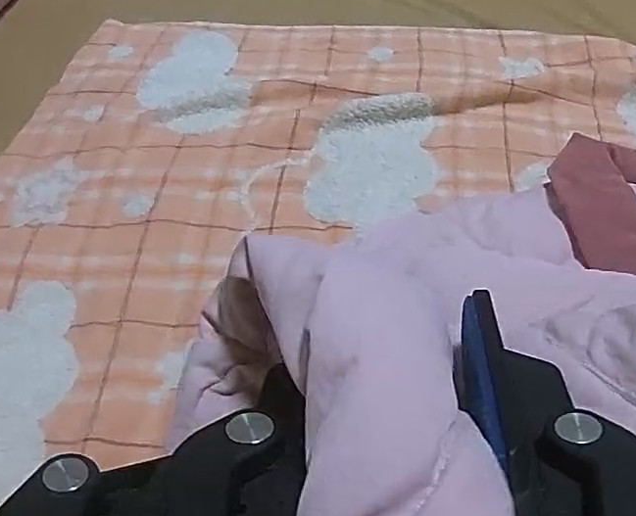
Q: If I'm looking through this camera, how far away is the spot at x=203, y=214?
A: 15.0 in
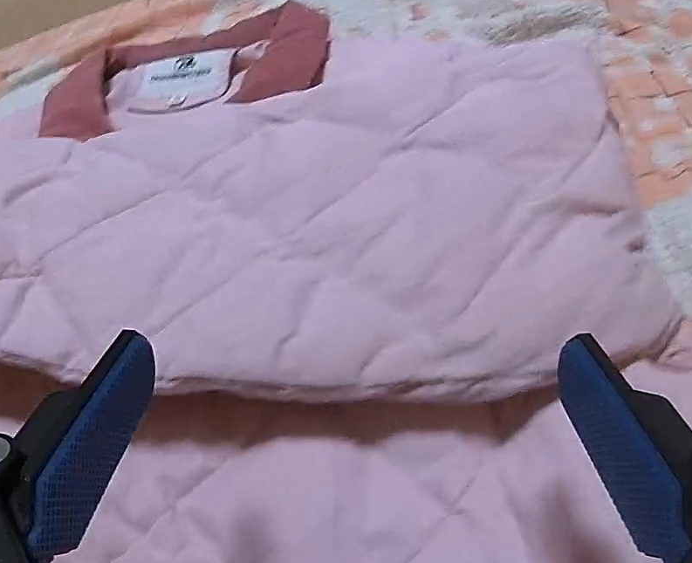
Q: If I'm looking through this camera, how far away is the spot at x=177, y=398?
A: 8.1 in
